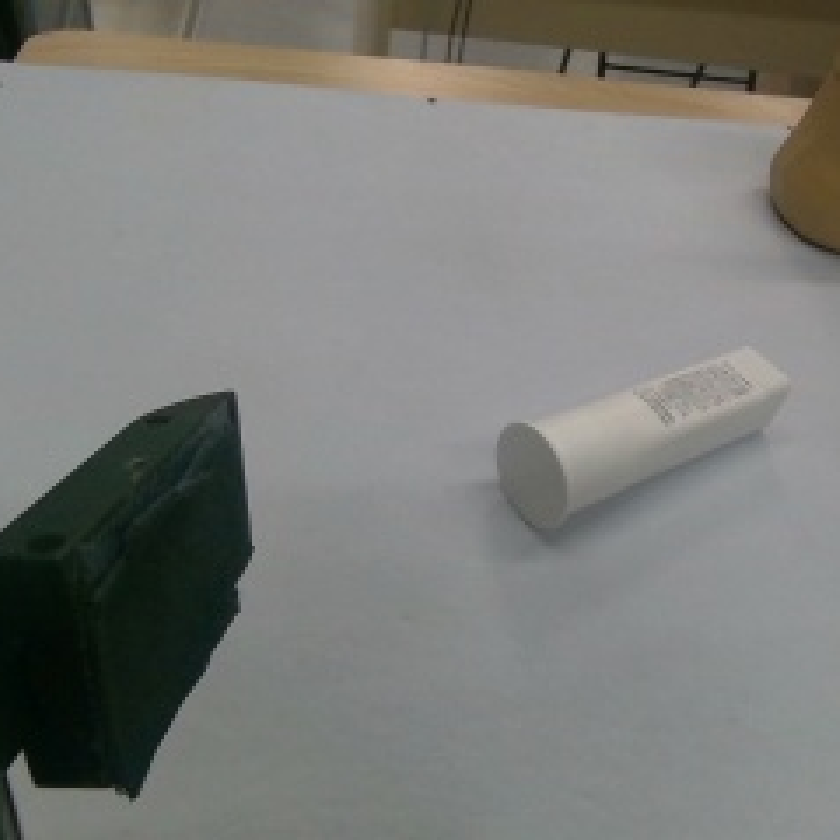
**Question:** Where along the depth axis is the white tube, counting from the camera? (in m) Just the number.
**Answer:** 0.190

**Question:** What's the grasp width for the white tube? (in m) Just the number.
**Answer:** 0.023

